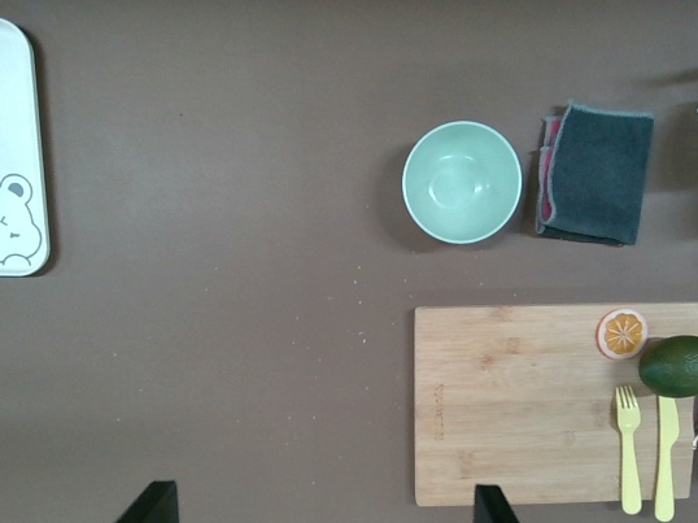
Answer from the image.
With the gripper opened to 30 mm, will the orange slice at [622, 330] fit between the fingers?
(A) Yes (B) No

(B)

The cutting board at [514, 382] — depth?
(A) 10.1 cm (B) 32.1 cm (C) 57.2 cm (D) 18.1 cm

(C)

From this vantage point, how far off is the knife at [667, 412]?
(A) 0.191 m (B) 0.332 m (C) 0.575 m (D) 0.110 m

(C)

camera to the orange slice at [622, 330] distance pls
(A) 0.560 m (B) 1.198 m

(A)

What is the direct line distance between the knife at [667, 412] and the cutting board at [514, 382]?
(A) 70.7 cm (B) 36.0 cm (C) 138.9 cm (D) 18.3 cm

(D)

